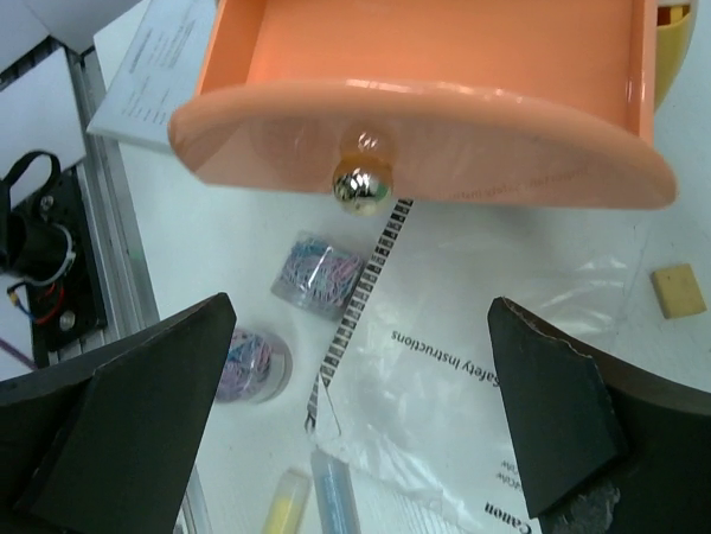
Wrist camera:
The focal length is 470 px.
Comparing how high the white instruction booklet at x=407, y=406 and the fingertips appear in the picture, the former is lower.
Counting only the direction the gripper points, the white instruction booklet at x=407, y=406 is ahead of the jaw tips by 5 cm.
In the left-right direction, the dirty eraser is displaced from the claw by 20 cm right.
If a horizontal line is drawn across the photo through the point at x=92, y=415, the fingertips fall above it.
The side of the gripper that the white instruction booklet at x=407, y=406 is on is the right.
